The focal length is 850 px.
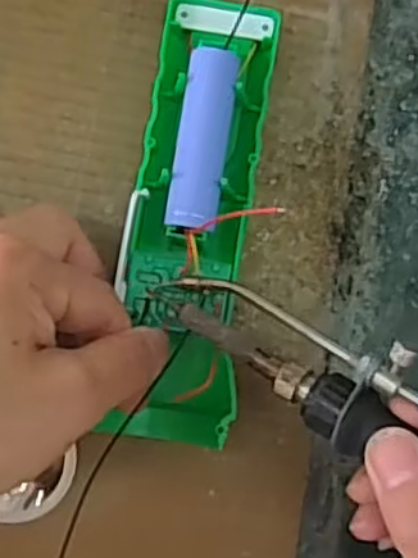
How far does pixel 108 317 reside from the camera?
10.72 inches

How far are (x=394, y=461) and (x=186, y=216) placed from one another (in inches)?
4.30

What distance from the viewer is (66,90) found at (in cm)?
31.9

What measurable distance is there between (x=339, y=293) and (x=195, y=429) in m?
0.078

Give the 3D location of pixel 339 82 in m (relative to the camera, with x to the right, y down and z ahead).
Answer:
(0.050, -0.076, 0.325)

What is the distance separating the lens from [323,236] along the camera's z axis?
0.324 m

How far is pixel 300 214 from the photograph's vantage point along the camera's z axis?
324mm

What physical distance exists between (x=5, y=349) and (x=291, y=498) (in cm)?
13.9

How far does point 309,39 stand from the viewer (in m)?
0.325

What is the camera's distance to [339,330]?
1.070 feet

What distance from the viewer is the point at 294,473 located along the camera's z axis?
0.321 meters

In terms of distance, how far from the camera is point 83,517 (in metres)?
0.311

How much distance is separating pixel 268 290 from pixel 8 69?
126 mm

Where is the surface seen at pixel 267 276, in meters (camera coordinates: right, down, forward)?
(0.022, -0.001, 0.323)

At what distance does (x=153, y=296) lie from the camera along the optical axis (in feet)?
0.970

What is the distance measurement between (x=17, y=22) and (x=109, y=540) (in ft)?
0.632

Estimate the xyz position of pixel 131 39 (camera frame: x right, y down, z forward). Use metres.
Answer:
(-0.029, -0.090, 0.322)

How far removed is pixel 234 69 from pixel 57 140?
7.1 centimetres
